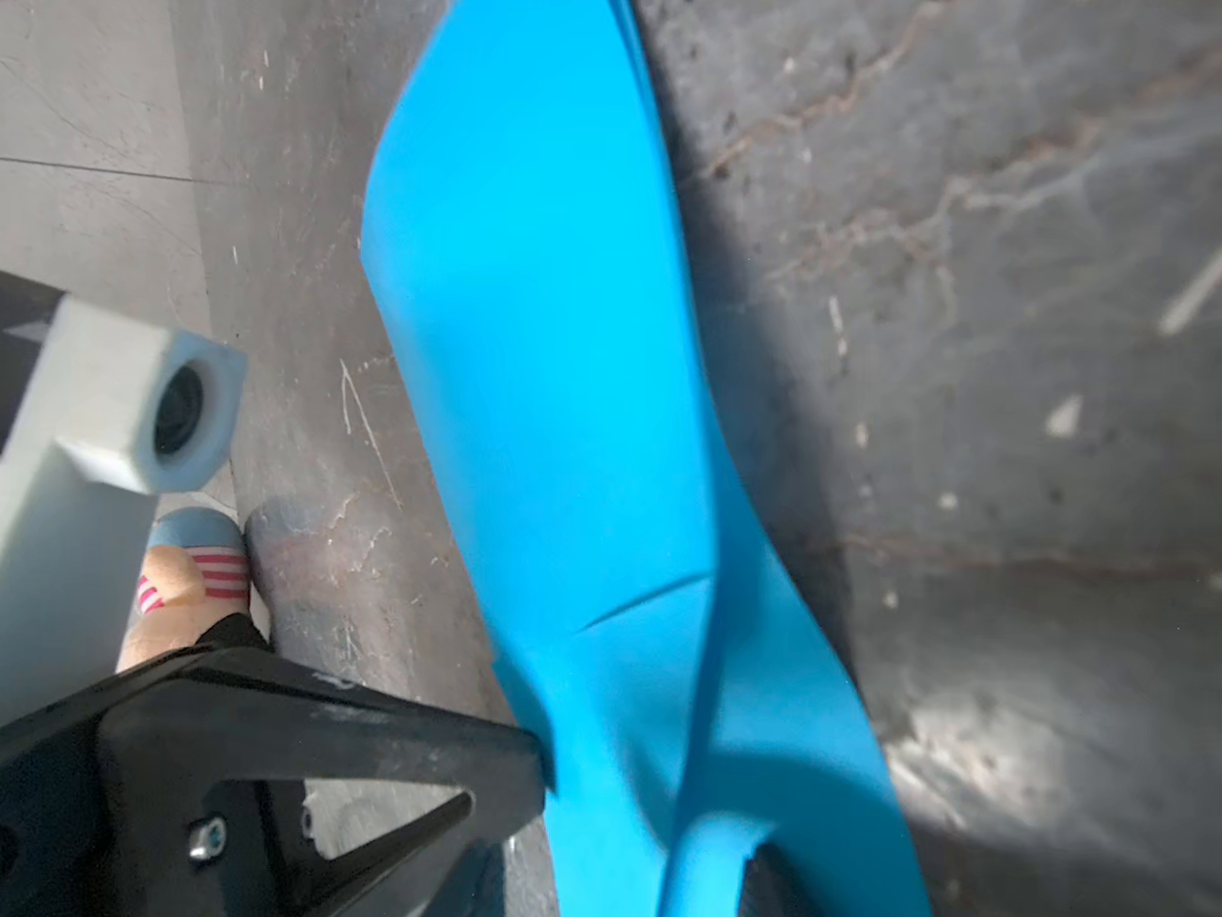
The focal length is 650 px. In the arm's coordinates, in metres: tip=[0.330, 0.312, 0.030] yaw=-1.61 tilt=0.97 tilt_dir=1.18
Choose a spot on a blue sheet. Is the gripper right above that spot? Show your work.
Blue sheet: at (679, 685)
Where the gripper would land: (698, 827)
Offset right in the picture ≈ -0.004 m
Offset up in the picture ≈ 0.021 m
Picture right, in the arm's axes = (cos(yaw), sin(yaw)) = (cos(-1.61), sin(-1.61)) = (-0.039, -0.999)
Picture up, in the arm's axes = (-sin(yaw), cos(yaw)) = (0.999, -0.039)
Move = offset right × picture right + offset up × picture up = -0.004 × (-0.039, -0.999) + 0.021 × (0.999, -0.039) = (0.021, 0.003) m
New position = tip + move = (0.330, 0.312) + (0.021, 0.003) = (0.351, 0.315) m
Distance to move = √(0.021² + 0.003²) = 0.021 m
Lined up (within 0.02 m)? 0.021 ≥ 0.02, so no
